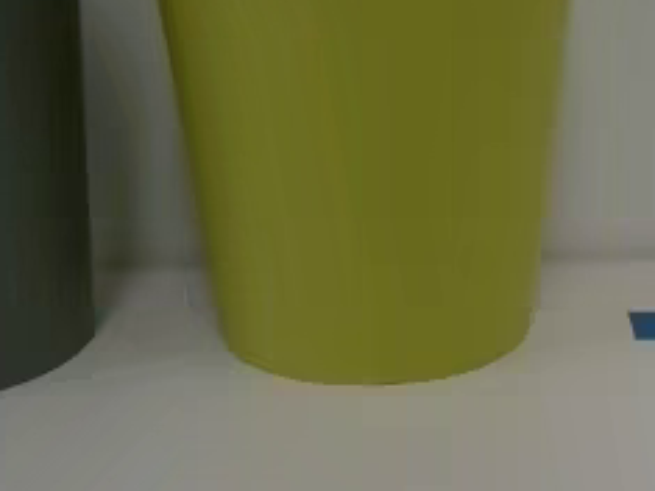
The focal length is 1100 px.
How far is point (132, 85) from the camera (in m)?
0.621
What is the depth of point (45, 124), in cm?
48.5
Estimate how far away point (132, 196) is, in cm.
65.6
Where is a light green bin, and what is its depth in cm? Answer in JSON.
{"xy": [366, 76], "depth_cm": 43.2}
